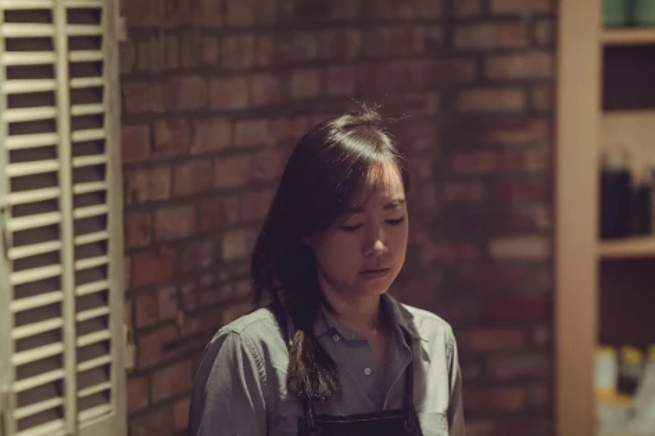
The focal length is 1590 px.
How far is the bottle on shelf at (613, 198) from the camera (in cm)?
427.0
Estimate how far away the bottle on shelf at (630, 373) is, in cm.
438.7
